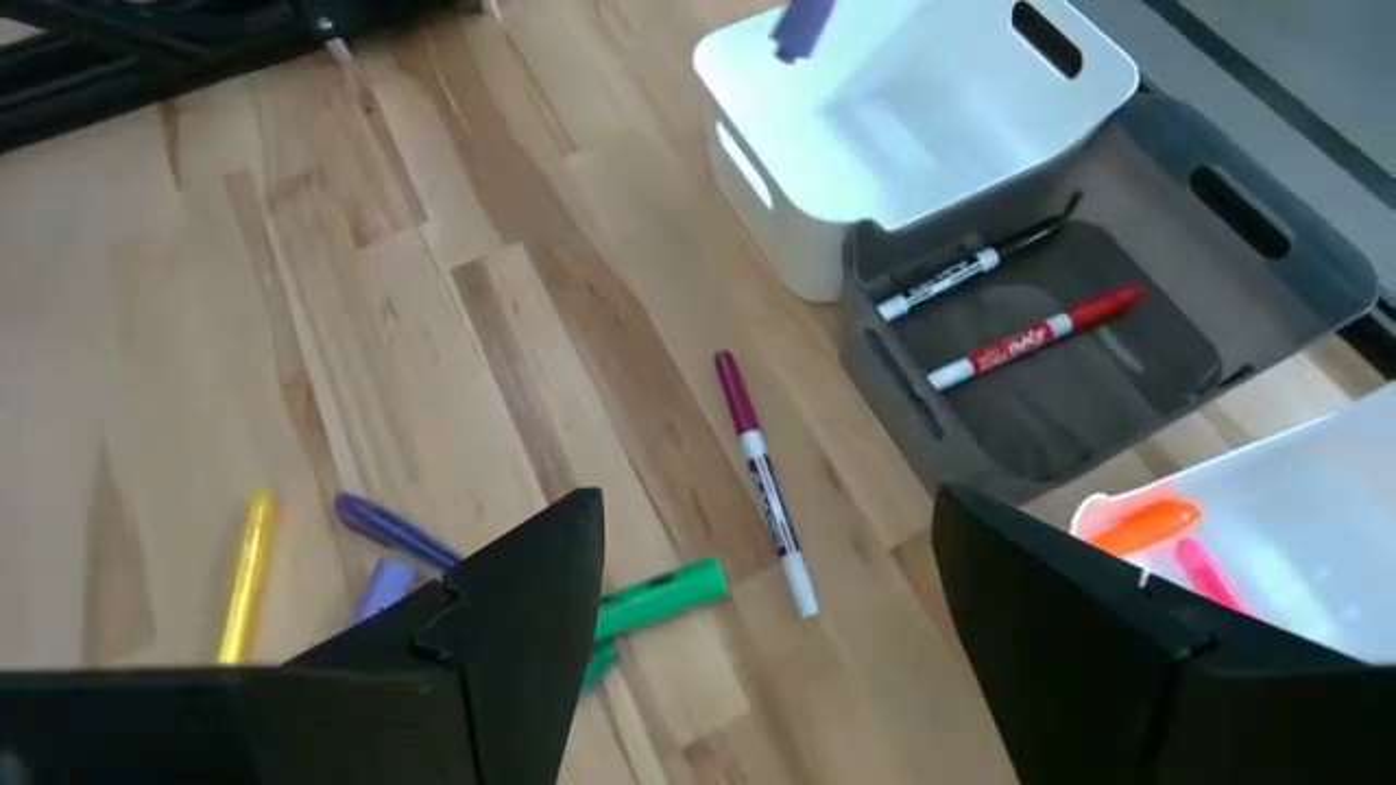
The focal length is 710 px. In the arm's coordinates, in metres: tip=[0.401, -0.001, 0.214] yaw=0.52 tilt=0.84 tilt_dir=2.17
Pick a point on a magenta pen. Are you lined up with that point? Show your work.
Magenta pen: at (760, 474)
Spot straight below the gripper: (778, 674)
Error right in the picture ≈ -0.004 m
Error up in the picture ≈ 0.089 m
Picture right, in the arm's axes = (cos(yaw), sin(yaw)) = (cos(0.52), sin(0.52)) = (0.868, 0.497)
Picture up, in the arm's axes = (-sin(yaw), cos(yaw)) = (-0.497, 0.868)
Move = error right × picture right + error up × picture up = -0.004 × (0.868, 0.497) + 0.089 × (-0.497, 0.868) = (-0.048, 0.075) m
Goal = tip + move = (0.401, -0.001) + (-0.048, 0.075) = (0.353, 0.074) m
Length of the move = √((-0.048)² + 0.075²) = 0.089 m
Lined up (within 0.02 m)? 0.089 ≥ 0.02, so no
